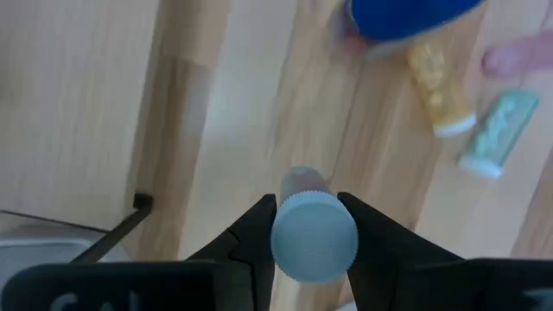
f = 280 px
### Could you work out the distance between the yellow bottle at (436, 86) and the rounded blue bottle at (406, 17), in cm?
9.9

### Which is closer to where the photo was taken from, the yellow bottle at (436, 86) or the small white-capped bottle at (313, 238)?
small white-capped bottle

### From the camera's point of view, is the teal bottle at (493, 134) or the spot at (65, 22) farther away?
teal bottle at (493, 134)

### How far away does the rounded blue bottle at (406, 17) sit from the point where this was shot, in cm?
11.6

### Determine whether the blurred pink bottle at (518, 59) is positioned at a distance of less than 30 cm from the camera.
yes

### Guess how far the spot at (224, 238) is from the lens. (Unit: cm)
6.9

